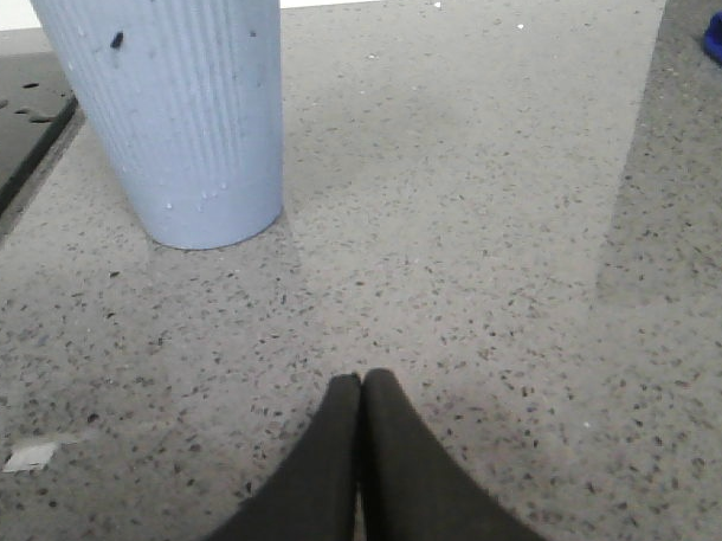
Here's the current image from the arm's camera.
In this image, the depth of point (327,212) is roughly 238 mm.
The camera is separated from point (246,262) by 213 mm.
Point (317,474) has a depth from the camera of 77 mm.
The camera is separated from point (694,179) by 243 mm.
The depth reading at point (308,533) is 64 mm.
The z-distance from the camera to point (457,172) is 259 mm.
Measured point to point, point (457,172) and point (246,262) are 105 mm apart.
